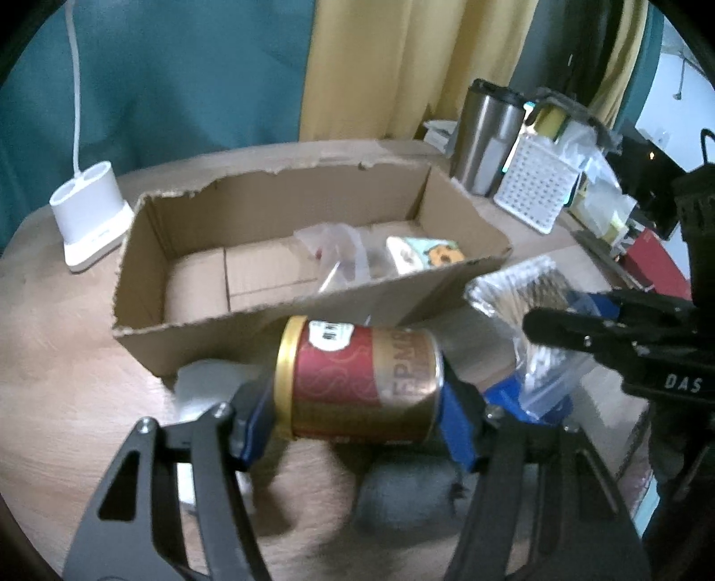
The distance from the camera to pixel (x=548, y=241) is 31.5 cm.
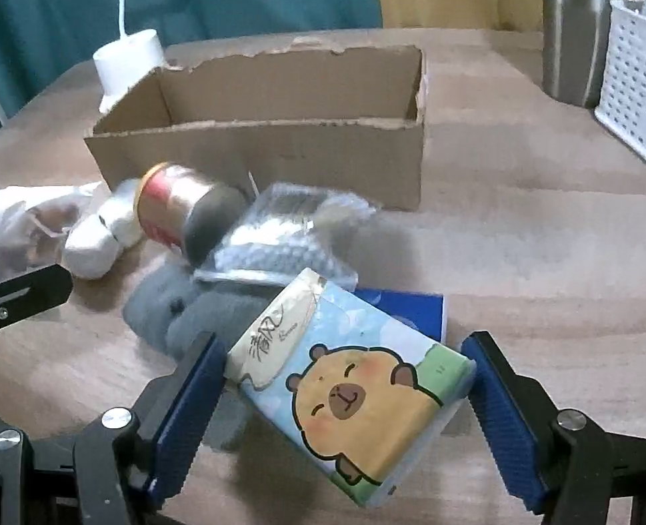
The distance from the camera to pixel (x=482, y=362) is 9.8 cm.
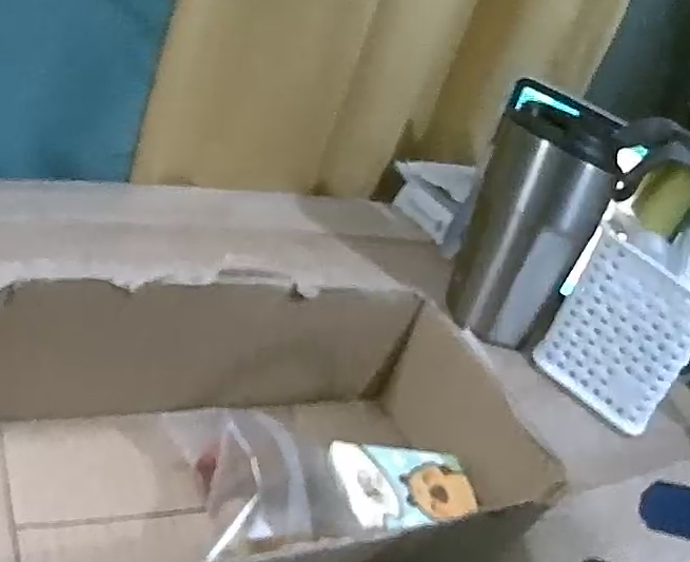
The distance from the camera to pixel (x=125, y=541) is 21.0 cm.
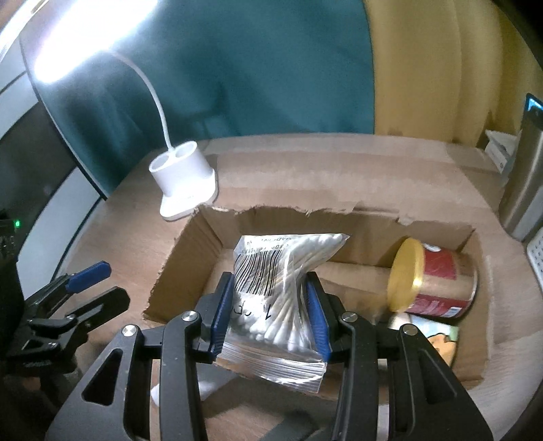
The distance from the camera to pixel (x=267, y=302) is 10.2 cm.
